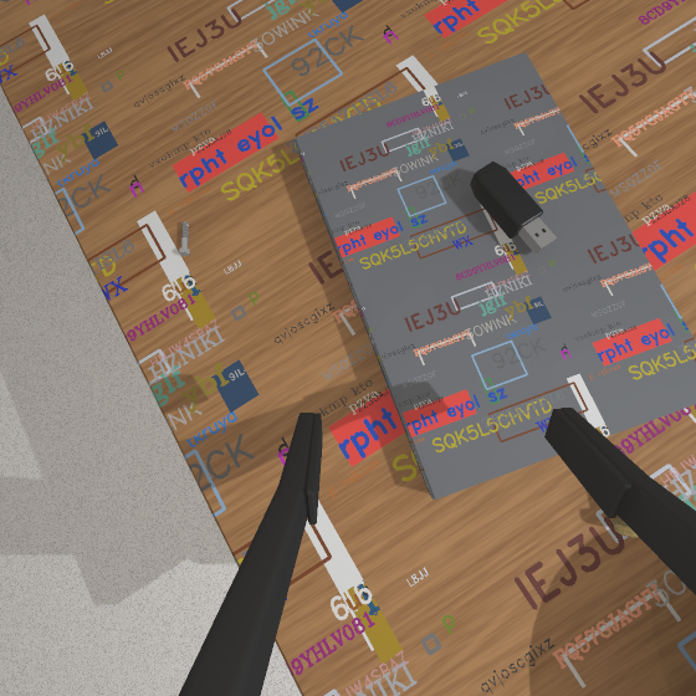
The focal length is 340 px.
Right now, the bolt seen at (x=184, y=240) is 15 cm from the gripper tips.
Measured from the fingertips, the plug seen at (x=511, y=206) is 10 cm away.
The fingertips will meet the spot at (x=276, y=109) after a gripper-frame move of 7 cm left, 11 cm up and 14 cm forward.
